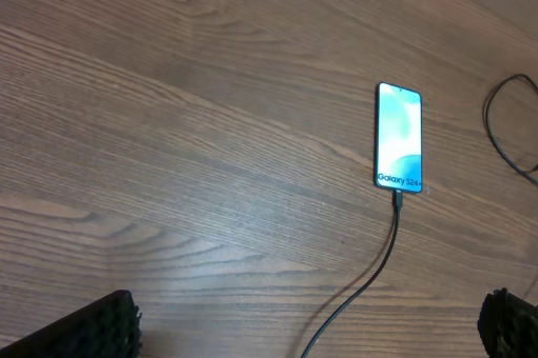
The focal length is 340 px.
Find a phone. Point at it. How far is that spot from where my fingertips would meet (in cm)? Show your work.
Where the fingertips would meet: at (300, 311), depth ~ 9.5 cm
Phone: at (400, 100), depth ~ 50.0 cm
Ahead = object depth - fingertip depth = 50.0 - 9.5 = 40.5 cm
Right of the fingertips ~ 14.2 cm
Down from the fingertips ~ -16.5 cm
Distance = sqrt(ahead**2 + right**2 + down**2) = sqrt(40.5**2 + 14.2**2 + (-16.5)**2) = 46.0 cm
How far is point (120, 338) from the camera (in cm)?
9.0
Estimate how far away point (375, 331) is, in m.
0.424
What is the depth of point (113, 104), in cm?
36.5
